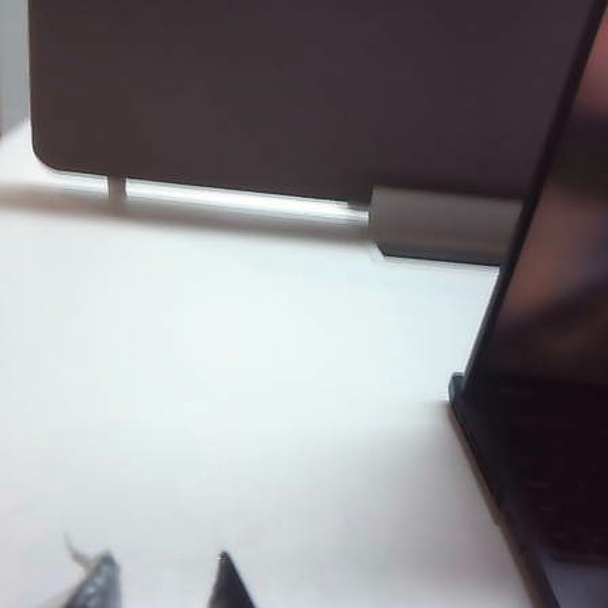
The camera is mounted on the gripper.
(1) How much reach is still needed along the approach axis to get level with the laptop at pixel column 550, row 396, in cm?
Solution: Approximately 27.2 cm.
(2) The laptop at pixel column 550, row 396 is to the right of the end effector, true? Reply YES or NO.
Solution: YES
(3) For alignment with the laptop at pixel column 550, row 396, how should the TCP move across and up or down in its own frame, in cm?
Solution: 21.8 cm to the right / 15.9 cm down.
